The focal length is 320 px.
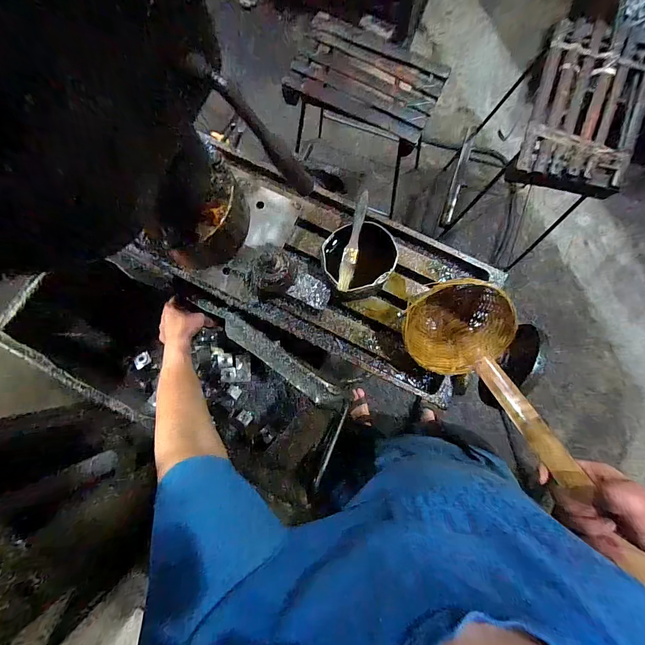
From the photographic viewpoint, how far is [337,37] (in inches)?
34.17

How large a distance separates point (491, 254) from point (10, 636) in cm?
159.0

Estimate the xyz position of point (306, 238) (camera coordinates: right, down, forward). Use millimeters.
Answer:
(-27, -139, 524)

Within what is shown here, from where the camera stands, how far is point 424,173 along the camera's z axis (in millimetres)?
1421

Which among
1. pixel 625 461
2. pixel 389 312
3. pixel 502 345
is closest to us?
pixel 502 345

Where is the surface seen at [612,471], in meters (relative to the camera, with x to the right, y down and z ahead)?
(0.306, 0.158, 0.335)

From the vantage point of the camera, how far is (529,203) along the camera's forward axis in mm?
1394

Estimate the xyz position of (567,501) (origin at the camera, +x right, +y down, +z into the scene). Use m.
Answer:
(0.259, 0.190, 0.336)

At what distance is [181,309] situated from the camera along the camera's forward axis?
1.856ft

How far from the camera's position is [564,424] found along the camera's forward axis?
1.343 m

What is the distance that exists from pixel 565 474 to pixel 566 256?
1426mm

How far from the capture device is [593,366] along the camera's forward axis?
1.294 metres

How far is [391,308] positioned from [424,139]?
135.2cm

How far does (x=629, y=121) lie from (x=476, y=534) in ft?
3.196

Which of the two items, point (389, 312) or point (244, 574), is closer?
point (244, 574)

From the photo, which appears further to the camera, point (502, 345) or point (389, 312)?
point (389, 312)

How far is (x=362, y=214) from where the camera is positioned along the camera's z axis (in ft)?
1.497

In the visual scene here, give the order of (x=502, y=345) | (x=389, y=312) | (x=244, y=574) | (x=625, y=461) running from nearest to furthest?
(x=244, y=574), (x=502, y=345), (x=389, y=312), (x=625, y=461)

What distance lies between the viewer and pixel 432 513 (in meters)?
0.310

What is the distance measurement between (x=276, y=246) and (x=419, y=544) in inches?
16.39

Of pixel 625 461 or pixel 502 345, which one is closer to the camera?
pixel 502 345

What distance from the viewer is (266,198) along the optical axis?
1.676ft

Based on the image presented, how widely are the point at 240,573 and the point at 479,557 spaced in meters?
0.179
